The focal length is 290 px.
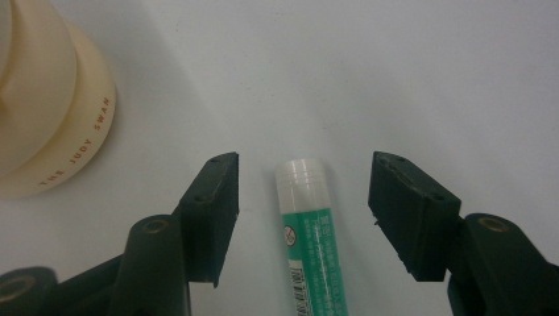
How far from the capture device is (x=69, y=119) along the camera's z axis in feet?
0.403

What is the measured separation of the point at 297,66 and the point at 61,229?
157 mm

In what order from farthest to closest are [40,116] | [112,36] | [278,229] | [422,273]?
[112,36] > [278,229] > [40,116] > [422,273]

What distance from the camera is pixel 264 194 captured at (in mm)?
155

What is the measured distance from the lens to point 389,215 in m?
0.089

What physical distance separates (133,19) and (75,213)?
0.120 m

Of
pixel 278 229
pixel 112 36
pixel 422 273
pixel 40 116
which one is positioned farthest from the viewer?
pixel 112 36

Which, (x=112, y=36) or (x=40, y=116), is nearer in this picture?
(x=40, y=116)

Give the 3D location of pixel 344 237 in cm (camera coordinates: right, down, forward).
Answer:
(3.5, 4.2, 15.0)

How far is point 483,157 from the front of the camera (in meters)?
0.157

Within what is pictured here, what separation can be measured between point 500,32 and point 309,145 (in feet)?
0.444

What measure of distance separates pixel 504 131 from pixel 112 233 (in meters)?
0.222

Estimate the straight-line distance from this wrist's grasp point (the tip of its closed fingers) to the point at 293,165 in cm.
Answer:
2.6

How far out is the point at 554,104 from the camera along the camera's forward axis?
16.1 cm

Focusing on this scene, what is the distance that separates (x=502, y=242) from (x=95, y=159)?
7.06 inches

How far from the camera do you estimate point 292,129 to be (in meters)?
0.161

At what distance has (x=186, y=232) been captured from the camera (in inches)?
2.62

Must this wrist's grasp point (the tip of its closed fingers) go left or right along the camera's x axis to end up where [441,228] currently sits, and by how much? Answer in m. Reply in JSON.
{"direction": "right", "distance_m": 0.032}

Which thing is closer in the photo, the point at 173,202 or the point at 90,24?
the point at 173,202

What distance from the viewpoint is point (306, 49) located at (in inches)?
6.67

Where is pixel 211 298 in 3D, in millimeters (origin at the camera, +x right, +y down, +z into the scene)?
(-34, 72, 146)

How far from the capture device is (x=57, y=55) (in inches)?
4.35

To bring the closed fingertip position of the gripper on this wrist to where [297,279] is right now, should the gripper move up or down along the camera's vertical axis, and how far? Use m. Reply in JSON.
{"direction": "down", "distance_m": 0.047}

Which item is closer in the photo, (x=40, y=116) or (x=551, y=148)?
(x=40, y=116)

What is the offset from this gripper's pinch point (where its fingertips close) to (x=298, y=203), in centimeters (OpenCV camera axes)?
(0.0, 1.3, 2.1)

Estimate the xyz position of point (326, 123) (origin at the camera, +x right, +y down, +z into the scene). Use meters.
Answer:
(0.027, -0.020, 0.161)

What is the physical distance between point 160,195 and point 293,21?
128mm
